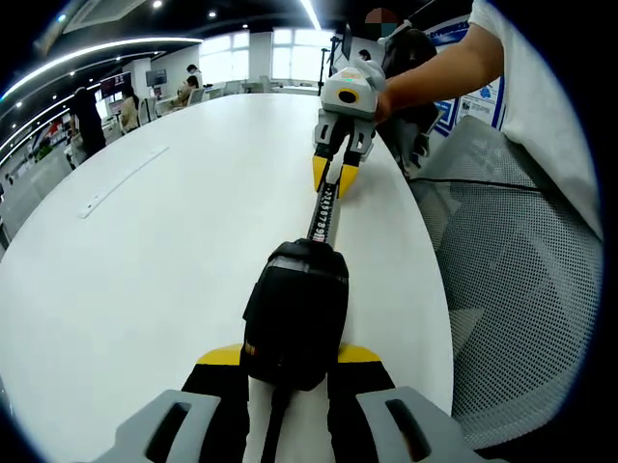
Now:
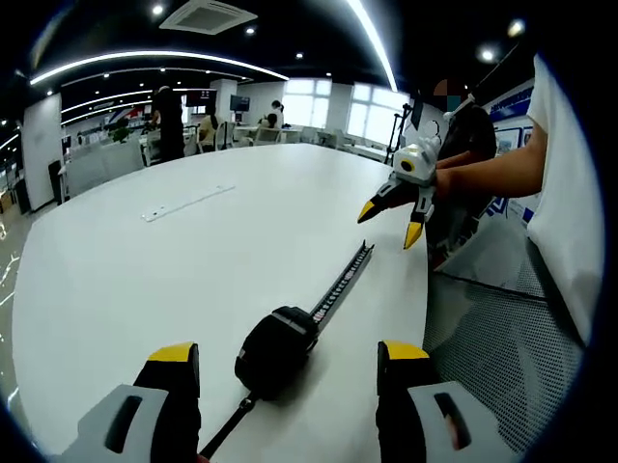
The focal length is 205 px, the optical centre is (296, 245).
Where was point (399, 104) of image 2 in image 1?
[325, 40]
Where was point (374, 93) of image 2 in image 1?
[296, 34]
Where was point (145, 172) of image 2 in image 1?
[73, 173]
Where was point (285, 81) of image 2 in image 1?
[199, 44]
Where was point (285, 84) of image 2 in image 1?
[199, 46]
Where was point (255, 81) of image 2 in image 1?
[168, 52]
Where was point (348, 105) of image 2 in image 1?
[269, 51]
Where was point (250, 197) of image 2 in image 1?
[187, 150]
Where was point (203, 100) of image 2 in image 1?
[118, 86]
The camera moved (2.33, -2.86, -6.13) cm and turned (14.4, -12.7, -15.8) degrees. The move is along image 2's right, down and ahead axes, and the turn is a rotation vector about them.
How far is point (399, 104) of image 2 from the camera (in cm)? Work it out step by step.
In image 1: (325, 40)
Lens distortion: too large to triangulate
Estimated depth: about 413.8 cm
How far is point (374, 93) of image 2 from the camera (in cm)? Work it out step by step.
In image 1: (296, 34)
Lens distortion: too large to triangulate
Estimated depth: about 431.4 cm
